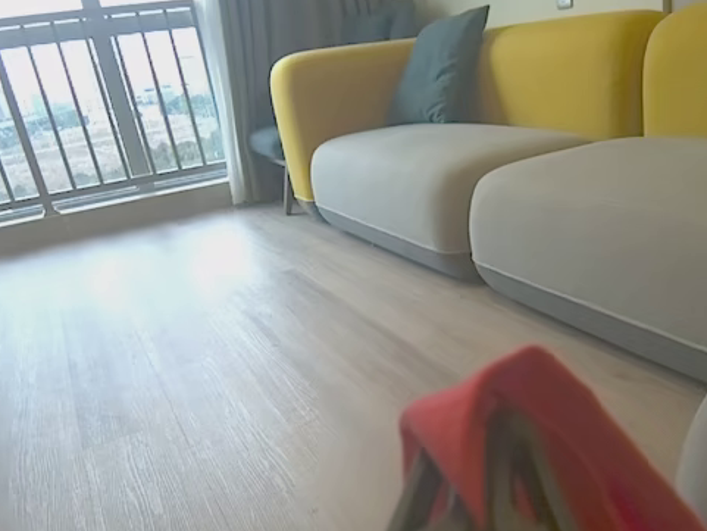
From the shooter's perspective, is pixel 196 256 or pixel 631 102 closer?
pixel 631 102

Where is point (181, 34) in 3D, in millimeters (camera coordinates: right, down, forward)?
(-803, -1098, 3830)

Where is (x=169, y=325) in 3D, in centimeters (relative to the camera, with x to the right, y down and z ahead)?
(-51.5, 18.0, 219.3)

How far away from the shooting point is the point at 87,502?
1.33 metres

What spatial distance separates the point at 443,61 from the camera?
2.72 m

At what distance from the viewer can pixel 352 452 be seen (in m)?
1.29

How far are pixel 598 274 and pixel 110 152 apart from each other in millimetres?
2993

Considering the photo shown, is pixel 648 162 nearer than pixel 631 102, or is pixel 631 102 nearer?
pixel 648 162

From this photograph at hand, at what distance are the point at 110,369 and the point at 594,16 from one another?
1.69 metres

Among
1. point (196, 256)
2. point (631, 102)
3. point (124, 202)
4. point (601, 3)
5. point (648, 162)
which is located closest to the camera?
point (648, 162)

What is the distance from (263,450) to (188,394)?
373mm

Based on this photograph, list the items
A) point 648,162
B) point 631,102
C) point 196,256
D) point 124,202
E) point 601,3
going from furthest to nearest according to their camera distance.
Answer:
point 124,202
point 196,256
point 601,3
point 631,102
point 648,162

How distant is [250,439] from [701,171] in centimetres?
101.5

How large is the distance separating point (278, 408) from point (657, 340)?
2.572 feet

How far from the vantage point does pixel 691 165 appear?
1366mm

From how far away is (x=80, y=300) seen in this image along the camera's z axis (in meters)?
2.60

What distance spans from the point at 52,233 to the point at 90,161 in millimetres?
424

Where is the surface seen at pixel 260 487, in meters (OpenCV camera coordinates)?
(-0.159, 0.382, 1.254)

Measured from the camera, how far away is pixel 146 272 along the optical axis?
2.81 metres

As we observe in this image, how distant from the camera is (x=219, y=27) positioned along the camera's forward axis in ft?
11.94

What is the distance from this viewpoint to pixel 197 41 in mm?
3857

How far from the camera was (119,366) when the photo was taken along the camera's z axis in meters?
1.94

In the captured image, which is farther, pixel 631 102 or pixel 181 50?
pixel 181 50
